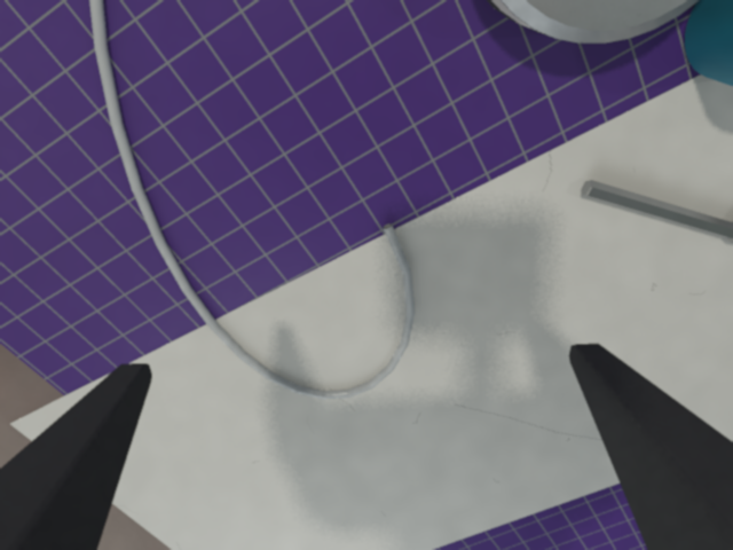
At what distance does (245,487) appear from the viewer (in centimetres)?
30.4

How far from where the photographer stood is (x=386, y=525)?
0.327 m

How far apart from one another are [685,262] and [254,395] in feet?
0.690

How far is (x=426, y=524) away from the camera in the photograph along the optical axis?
32.8cm

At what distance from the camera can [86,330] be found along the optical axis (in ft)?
0.802

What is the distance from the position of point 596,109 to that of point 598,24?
0.172 ft

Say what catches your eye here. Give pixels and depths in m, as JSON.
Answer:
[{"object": "hex key", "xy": [657, 209], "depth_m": 0.217}]

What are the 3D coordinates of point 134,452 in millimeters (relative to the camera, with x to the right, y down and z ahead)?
(-123, 94, 286)

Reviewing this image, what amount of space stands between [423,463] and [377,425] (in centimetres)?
4.0

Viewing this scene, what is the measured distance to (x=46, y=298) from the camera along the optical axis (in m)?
0.235

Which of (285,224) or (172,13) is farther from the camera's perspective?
(285,224)

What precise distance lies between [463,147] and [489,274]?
0.197 feet

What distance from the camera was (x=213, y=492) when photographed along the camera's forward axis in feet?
1.000

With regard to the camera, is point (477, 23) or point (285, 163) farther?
point (285, 163)

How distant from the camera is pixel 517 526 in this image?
13.14 inches

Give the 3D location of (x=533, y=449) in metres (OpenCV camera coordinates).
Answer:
(0.092, 0.097, 0.298)

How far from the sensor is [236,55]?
0.187m
